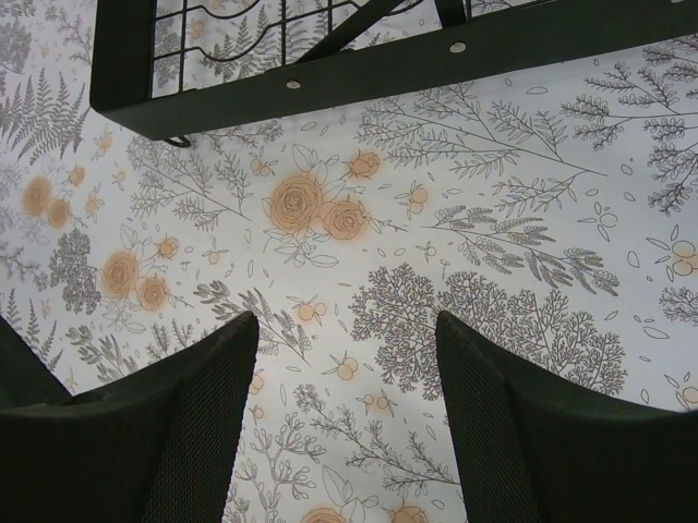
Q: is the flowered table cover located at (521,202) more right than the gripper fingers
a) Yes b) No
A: a) Yes
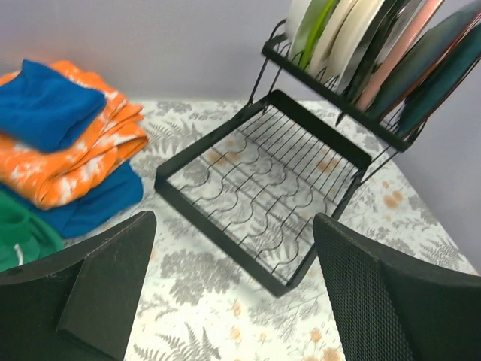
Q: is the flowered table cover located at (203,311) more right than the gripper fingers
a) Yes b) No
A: b) No
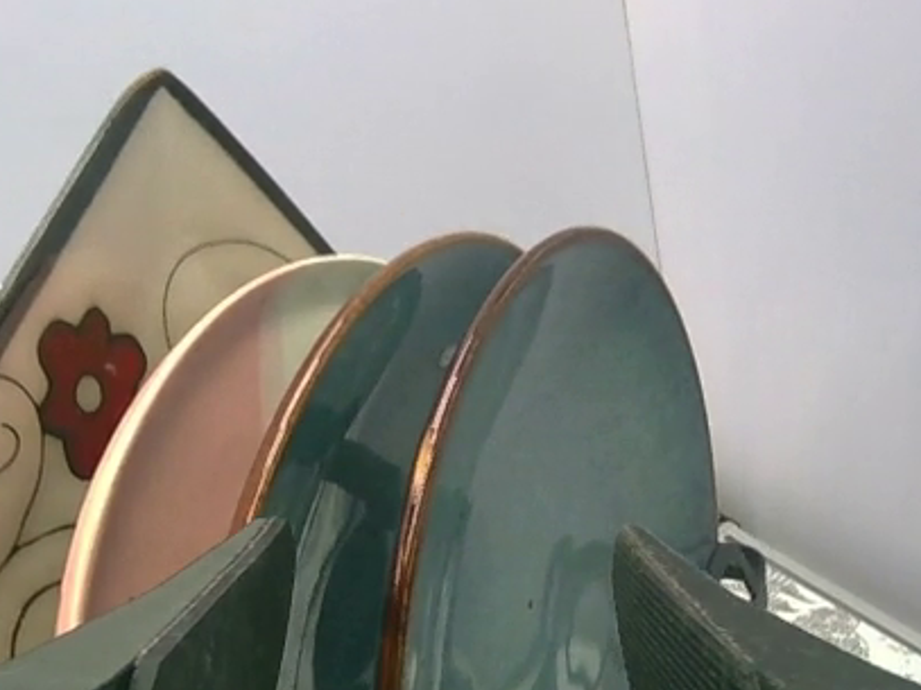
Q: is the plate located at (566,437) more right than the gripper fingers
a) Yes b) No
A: a) Yes
